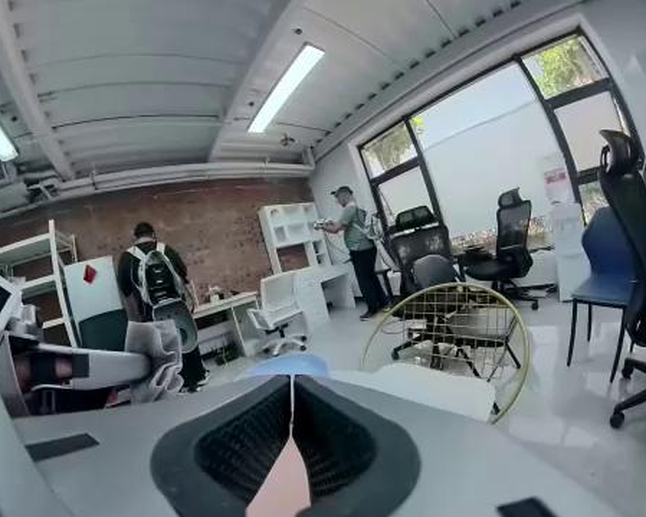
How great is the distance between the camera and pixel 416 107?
2562 millimetres

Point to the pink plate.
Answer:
(281, 510)

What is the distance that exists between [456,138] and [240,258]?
10.850 ft

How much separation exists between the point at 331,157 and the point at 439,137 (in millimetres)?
1734

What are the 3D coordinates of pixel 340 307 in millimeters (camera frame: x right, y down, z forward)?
(292, 801, 3537)

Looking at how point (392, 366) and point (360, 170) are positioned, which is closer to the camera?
point (392, 366)

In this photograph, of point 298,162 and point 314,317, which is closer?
point 314,317

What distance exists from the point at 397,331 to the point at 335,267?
1436 mm

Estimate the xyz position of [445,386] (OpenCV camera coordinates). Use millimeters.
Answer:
(383, 381, 572)

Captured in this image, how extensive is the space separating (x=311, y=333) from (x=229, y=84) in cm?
300.3

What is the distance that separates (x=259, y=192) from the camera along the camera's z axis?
11.162 ft

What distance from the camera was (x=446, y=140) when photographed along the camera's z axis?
2472mm

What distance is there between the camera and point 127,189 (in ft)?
7.023

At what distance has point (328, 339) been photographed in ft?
7.831

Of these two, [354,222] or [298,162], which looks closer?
[354,222]

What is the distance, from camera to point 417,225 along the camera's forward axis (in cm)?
196.8

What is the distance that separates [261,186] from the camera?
11.254 ft

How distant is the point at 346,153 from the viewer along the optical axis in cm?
336.8
